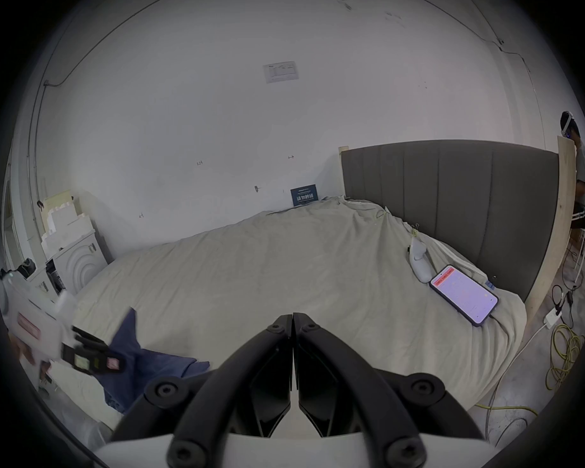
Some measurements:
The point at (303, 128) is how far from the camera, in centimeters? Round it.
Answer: 107 centimeters
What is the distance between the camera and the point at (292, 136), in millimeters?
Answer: 1082 millimeters
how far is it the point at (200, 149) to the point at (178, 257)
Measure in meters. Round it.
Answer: 0.73 meters
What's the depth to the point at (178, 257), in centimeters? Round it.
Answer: 78 centimeters
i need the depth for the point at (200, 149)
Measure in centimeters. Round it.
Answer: 103 centimeters
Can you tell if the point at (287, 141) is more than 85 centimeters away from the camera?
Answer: yes
